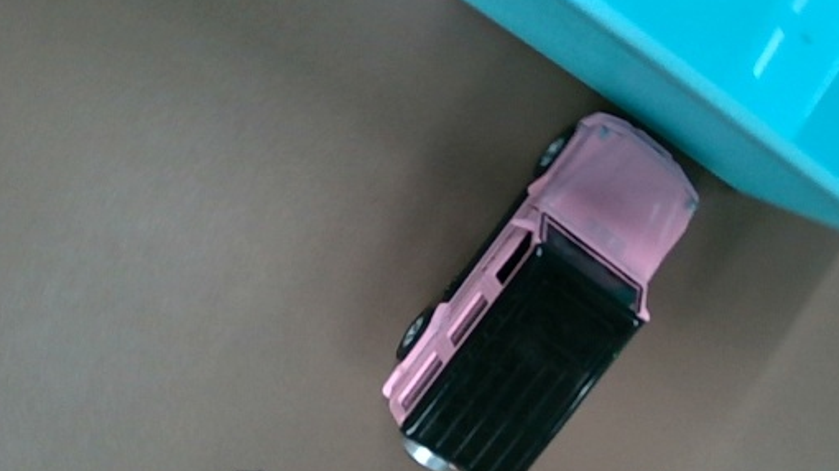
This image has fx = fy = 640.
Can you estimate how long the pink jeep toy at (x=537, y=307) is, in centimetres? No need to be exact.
13 centimeters or so.
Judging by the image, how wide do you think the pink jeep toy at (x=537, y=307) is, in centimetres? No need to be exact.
I'd put it at 6 centimeters.
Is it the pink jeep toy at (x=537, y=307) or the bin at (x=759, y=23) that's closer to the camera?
The pink jeep toy is closer.
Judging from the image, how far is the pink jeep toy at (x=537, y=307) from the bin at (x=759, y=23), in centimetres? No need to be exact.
About 13 centimeters, straight-line.
